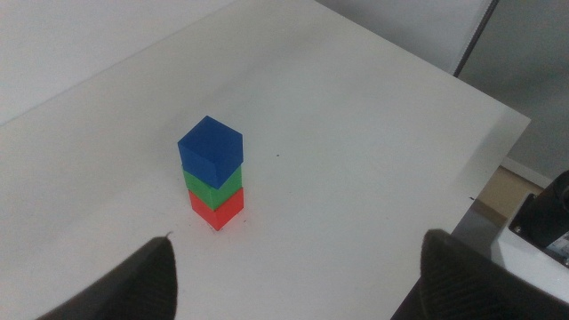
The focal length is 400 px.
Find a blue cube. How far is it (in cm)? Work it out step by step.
Location: (210, 147)
Endpoints: (191, 173), (231, 129)
Span in pixels = √((231 − 191)² + (173 − 129)²) = 59 px
Actual span ≈ 6.8 cm
Distance = focal length × actual span ÷ span in pixels = 400 × 6.8 ÷ 59 = 46.1 cm
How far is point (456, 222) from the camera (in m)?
0.557
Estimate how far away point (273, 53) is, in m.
0.750
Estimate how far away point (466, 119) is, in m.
0.671
